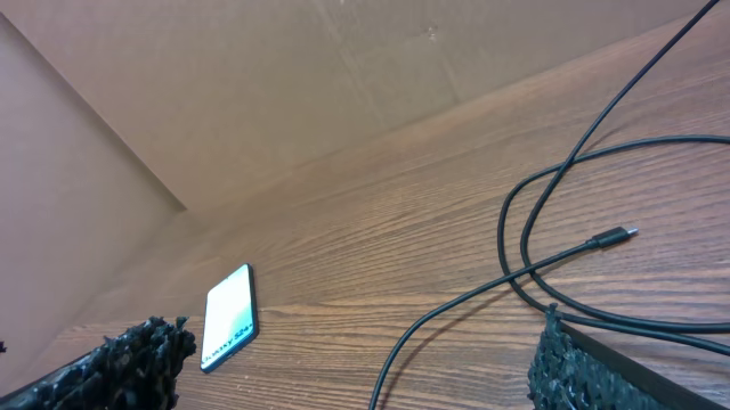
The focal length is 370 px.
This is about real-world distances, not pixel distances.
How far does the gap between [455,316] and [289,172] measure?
0.584 meters

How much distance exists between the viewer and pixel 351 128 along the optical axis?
0.698 meters

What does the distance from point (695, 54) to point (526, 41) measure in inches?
7.53

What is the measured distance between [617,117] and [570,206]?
0.417ft

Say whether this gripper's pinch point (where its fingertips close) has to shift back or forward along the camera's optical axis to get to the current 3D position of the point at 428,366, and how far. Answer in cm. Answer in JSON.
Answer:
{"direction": "forward", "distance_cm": 17.3}

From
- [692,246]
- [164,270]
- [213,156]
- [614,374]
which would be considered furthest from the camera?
[213,156]

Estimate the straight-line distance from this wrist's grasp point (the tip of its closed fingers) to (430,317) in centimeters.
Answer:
21.1

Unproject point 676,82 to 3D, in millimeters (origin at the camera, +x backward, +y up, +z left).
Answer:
(-354, 117, -304)

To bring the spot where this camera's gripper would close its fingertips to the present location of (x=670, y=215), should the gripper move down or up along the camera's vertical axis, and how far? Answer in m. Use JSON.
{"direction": "up", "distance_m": 0.026}

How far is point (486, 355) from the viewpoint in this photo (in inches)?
9.86

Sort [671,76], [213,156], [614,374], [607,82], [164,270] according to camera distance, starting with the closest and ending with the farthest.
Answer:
[614,374] → [671,76] → [607,82] → [164,270] → [213,156]

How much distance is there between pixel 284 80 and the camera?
0.680 m

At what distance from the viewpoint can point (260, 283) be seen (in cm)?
49.5

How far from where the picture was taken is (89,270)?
884mm

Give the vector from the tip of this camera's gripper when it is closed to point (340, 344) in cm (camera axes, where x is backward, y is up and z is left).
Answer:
(-23.6, -9.2, 1.9)

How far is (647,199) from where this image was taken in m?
0.274

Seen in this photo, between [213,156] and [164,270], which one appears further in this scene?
[213,156]

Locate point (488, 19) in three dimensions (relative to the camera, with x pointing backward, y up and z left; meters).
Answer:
(-0.510, 0.255, -0.176)

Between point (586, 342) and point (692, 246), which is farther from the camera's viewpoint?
point (692, 246)

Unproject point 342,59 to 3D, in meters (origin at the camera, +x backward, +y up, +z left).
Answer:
(-0.618, 0.241, 0.031)

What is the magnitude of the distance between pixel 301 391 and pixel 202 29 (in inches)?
25.31

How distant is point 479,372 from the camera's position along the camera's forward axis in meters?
0.243

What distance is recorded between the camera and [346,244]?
45.4 cm

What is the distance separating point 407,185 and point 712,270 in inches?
12.27

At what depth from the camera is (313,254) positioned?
0.478 metres

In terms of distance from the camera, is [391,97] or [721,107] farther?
[391,97]

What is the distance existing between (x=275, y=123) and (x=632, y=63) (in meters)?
0.588
